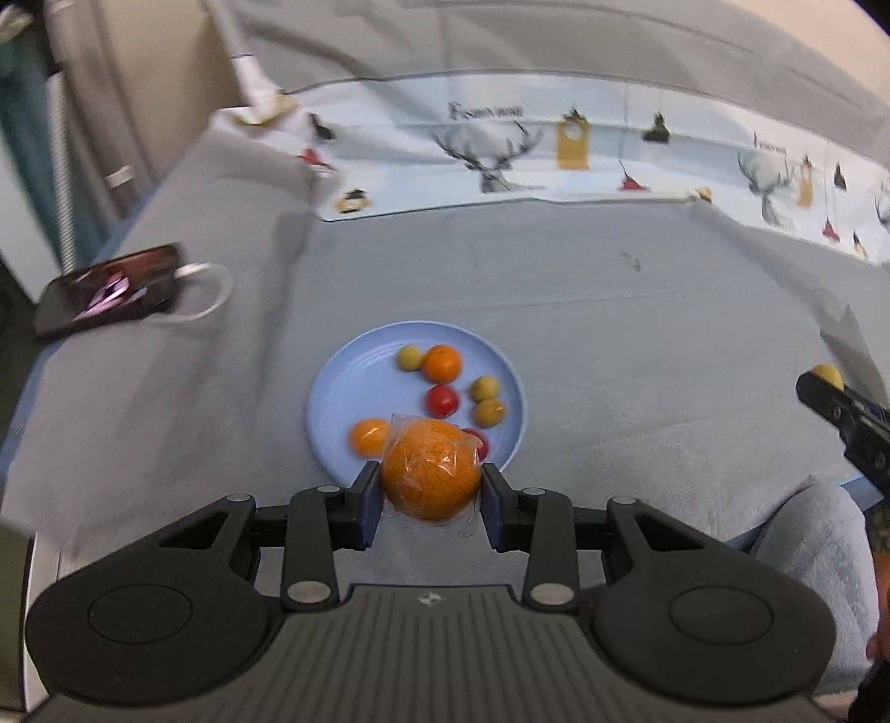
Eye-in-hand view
Going by the photo, to move the yellow-green fruit near (489,412) to where the black phone near (137,285) is, would you go right or left?

left

Which 3D move takes the light blue plate near (360,382) to the orange fruit near (431,475), stated as camera left/right, up/down and forward/back distances? In cm, please. No need to be exact. Use signs: + is right and down and forward.

(7, 2, -28)

Taking the orange fruit near (431,475) as the reference, is the black phone near (137,285) closer or farther from the camera's point of view?

farther

Up or down in the image: which way must the orange fruit near (431,475) move to reach the black phone near (137,285)?

up

